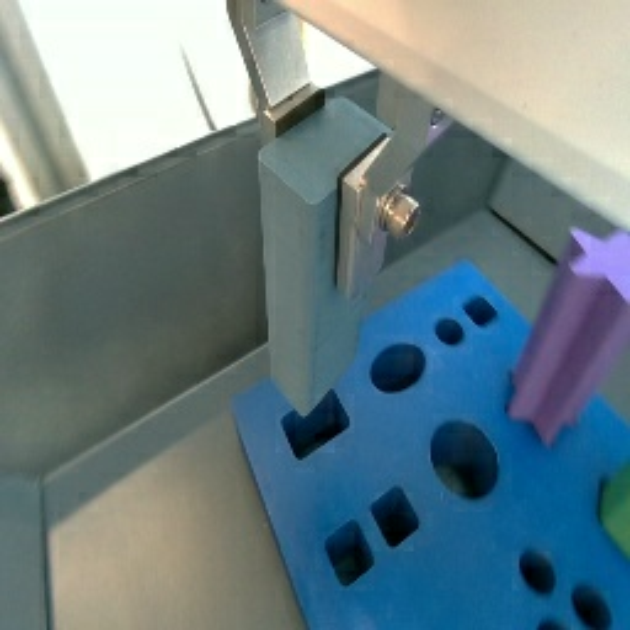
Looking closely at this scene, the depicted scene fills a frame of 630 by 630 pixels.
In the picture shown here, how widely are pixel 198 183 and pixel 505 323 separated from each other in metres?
0.26

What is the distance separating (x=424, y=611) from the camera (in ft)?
0.67

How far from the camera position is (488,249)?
427 mm

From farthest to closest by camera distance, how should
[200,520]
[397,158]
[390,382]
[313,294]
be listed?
[390,382] > [200,520] > [313,294] > [397,158]

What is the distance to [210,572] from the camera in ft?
0.87

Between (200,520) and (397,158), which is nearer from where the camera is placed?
(397,158)

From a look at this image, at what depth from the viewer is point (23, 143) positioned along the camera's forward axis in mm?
275

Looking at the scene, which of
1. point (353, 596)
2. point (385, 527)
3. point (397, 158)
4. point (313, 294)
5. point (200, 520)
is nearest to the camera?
point (397, 158)

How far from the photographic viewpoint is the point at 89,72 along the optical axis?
0.30m

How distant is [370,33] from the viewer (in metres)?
0.08

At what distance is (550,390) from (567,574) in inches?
3.06

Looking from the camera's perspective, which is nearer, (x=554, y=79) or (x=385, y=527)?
(x=554, y=79)

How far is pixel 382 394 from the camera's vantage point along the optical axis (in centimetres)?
27.8

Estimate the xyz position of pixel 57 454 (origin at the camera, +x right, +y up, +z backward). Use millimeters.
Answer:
(-203, -85, -308)

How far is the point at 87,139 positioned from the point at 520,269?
0.43 metres

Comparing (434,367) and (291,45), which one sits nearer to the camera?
(291,45)

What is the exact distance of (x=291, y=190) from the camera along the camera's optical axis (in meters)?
0.12

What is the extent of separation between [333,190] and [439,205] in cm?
34.6

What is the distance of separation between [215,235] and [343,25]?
0.25 metres

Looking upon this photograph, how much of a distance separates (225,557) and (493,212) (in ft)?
1.33

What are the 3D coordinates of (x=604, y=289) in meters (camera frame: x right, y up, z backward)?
(0.148, 0.010, -0.190)

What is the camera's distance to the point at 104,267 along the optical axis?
0.928ft

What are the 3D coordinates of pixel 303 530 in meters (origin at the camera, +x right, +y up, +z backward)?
(-0.002, -0.097, -0.230)
